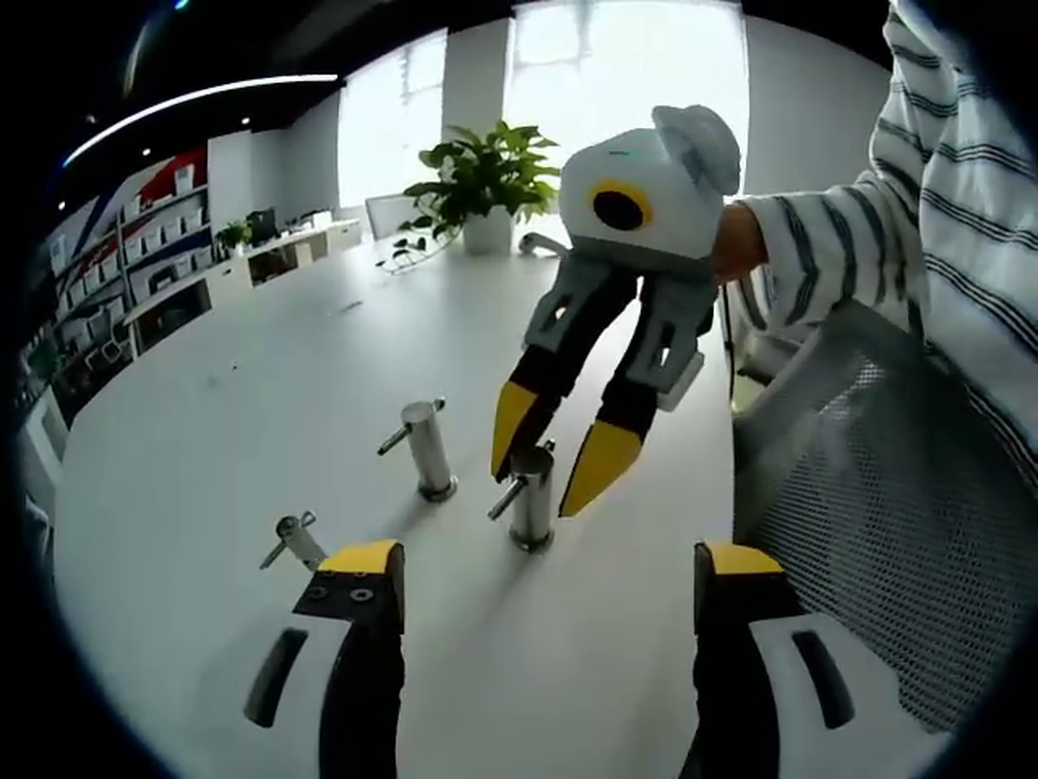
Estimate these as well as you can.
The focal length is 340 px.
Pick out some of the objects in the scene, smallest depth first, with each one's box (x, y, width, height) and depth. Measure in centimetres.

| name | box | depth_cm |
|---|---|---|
| metal cylinder with pin | [260, 511, 68, 60] | 10.9 |
| metal cylinder with pin | [488, 440, 67, 113] | 15.0 |
| metal cylinder with pin | [378, 398, 79, 105] | 20.1 |
| green potted plant | [394, 122, 166, 136] | 69.3 |
| white office chair | [365, 195, 57, 45] | 136.1 |
| white cabinet | [328, 219, 34, 34] | 247.6 |
| white cabinet | [294, 242, 21, 26] | 258.7 |

